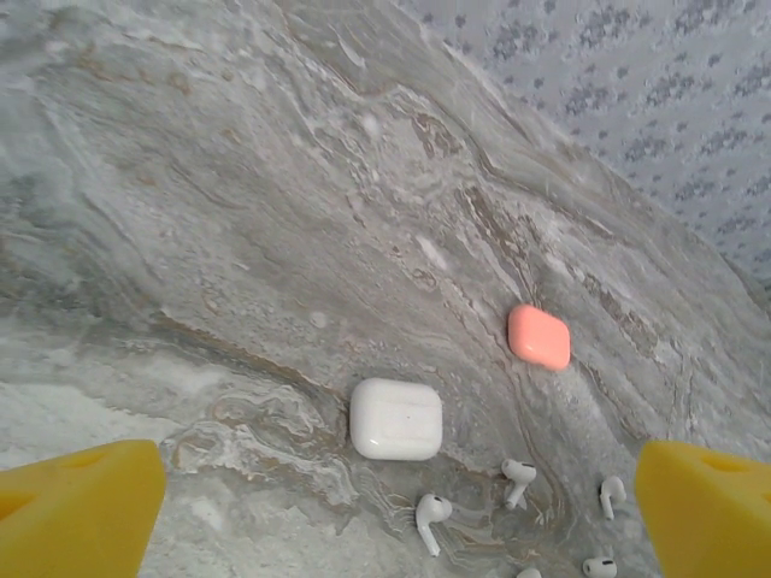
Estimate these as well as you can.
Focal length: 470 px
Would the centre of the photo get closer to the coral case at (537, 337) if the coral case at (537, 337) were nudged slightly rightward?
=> No
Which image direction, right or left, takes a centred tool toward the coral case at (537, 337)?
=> Right
